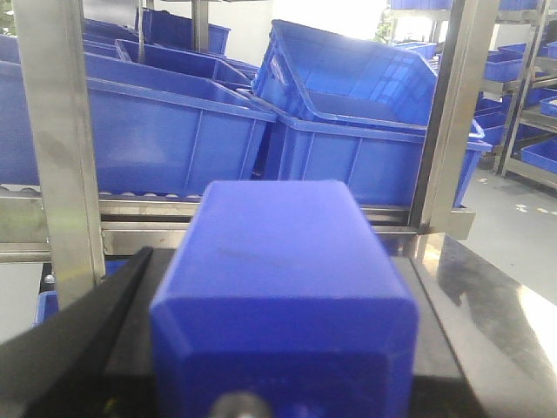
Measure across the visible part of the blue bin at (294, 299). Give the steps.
True size ≈ 4.0 cm
Edge pixels: (153, 299), (413, 299)
Size in the image = 413 - 153 = 260 px
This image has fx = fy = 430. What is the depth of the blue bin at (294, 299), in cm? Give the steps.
Distance from the camera = focal length · true size / size in the image = 430 · 4.0 / 260 = 6.6 cm
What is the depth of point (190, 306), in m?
0.07
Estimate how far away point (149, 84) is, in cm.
91.5
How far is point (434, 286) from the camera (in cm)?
9.9
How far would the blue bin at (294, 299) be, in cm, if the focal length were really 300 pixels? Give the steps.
Distance from the camera = focal length · true size / size in the image = 300 · 4.0 / 260 = 4.6 cm
